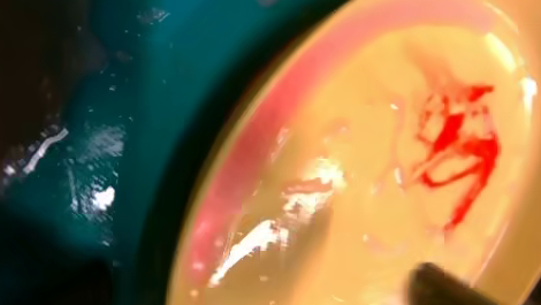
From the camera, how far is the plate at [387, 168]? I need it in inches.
5.1 in
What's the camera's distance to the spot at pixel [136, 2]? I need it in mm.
72 mm
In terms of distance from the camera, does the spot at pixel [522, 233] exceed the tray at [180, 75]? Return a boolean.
true
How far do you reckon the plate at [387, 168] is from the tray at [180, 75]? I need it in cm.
7.9 cm
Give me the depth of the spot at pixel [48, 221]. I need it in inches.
3.2 in
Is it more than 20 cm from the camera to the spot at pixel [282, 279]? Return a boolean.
false
